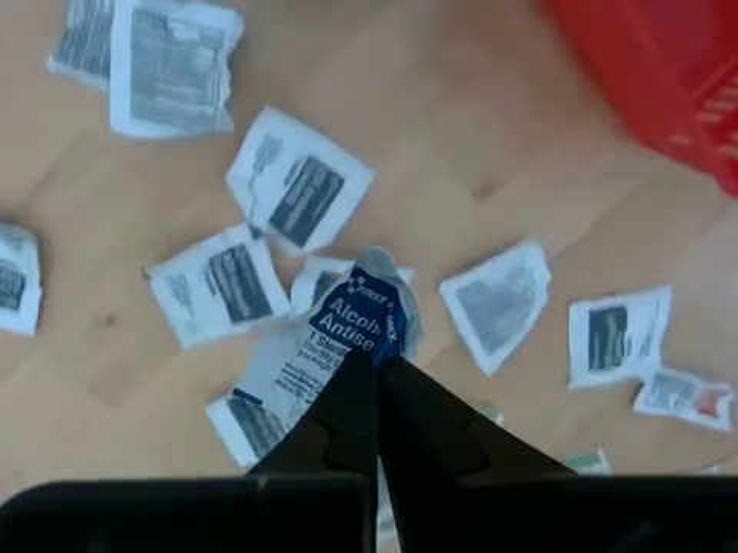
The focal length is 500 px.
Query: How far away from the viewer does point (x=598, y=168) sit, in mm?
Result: 243 mm
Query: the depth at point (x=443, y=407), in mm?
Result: 78 mm
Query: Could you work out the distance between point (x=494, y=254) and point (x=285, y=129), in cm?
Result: 11.4 cm
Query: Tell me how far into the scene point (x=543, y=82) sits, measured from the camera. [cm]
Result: 22.4 cm
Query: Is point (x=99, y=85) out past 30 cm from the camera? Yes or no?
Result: no
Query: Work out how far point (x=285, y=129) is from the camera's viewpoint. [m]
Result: 0.204 m
